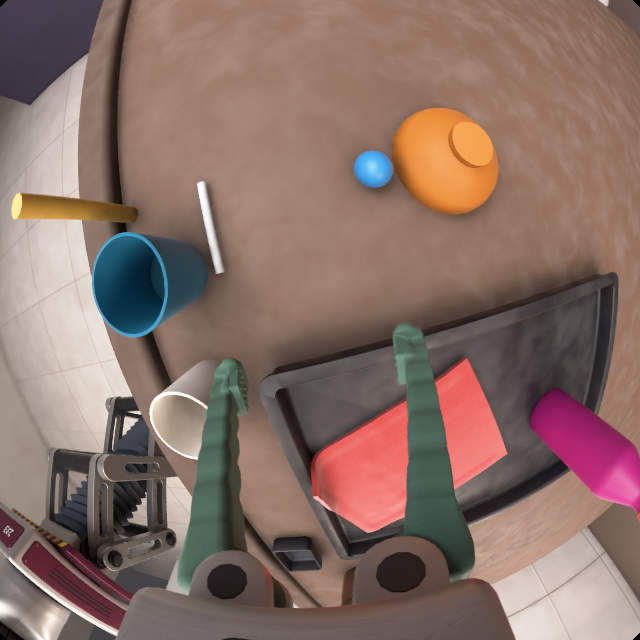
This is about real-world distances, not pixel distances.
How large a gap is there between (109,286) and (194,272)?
2.68 inches

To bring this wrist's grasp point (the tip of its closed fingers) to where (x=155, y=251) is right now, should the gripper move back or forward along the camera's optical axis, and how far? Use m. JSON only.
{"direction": "back", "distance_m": 0.038}

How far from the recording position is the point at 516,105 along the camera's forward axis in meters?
0.168

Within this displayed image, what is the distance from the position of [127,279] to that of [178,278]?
0.215ft

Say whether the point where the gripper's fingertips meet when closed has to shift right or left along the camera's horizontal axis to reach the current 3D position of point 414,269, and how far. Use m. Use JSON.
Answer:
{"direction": "right", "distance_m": 0.081}

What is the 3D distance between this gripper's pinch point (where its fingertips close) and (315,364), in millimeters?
31

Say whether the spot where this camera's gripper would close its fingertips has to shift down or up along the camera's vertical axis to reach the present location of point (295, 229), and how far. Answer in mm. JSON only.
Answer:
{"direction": "up", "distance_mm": 97}

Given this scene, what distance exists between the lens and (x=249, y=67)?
165mm

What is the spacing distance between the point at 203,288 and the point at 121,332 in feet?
0.267

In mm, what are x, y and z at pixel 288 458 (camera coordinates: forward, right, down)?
(224, -29, 127)

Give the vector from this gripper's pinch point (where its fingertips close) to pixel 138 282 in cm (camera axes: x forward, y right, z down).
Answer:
(1.7, -15.1, -5.6)

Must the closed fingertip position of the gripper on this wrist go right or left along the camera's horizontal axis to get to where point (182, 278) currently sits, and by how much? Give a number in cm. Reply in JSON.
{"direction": "left", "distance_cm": 9.0}

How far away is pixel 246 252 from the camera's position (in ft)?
0.694

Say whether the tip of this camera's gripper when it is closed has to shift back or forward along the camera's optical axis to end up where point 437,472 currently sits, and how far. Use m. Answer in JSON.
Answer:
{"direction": "back", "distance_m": 0.114}

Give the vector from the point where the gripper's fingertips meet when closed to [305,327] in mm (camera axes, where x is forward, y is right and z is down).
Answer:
(57, -11, -18)

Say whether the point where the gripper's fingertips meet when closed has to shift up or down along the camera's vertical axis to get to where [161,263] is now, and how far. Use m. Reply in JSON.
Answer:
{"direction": "up", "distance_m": 0.057}

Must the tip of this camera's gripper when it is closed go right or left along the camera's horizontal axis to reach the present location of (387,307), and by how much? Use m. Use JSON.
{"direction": "right", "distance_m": 0.059}

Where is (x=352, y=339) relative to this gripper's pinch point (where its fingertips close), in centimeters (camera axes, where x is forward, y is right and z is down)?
(6.0, 2.9, -0.8)

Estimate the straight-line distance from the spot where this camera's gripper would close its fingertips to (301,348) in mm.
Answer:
63

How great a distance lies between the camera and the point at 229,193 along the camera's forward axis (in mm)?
198
